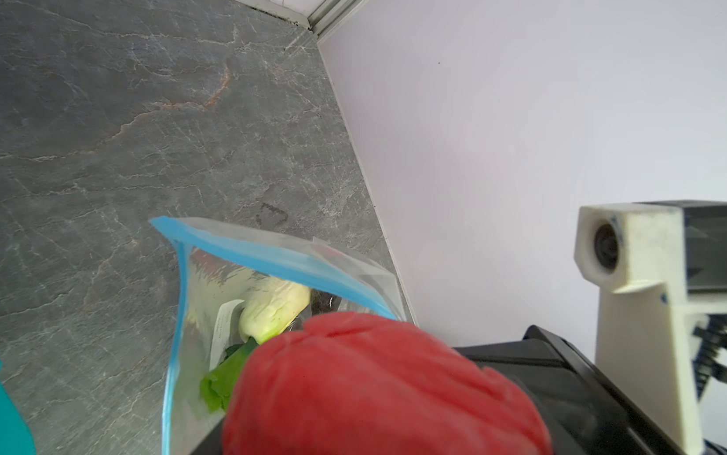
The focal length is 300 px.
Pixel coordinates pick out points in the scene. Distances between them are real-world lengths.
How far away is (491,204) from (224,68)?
463 millimetres

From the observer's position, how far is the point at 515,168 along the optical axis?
496 mm

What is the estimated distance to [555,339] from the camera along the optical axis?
0.502ft

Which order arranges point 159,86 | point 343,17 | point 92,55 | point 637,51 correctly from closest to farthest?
point 92,55
point 159,86
point 637,51
point 343,17

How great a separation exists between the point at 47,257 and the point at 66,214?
3.5 cm

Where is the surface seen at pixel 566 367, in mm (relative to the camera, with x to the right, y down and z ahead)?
(92, 59, 128)

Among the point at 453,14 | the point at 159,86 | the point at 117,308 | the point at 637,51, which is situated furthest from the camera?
the point at 453,14

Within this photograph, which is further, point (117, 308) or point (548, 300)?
point (548, 300)

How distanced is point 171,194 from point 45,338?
14.4 cm

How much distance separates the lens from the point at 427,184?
22.67 inches

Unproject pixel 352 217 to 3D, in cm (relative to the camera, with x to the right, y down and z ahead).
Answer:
(-1.7, -1.7, 53.6)

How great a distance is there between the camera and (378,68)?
22.59 inches

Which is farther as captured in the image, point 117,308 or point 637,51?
point 637,51

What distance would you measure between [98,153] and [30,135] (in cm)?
4.0

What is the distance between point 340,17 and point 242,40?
23.6cm

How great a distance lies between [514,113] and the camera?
47.9 cm

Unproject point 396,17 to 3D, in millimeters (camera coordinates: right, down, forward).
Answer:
(61, -355, 537)

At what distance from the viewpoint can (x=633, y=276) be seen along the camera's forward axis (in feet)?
0.308

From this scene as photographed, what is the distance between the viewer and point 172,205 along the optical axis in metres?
0.317

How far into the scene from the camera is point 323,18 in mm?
594

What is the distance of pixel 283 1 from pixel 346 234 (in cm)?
41.0

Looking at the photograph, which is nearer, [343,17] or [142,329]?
[142,329]

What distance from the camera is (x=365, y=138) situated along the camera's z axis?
2.019 feet
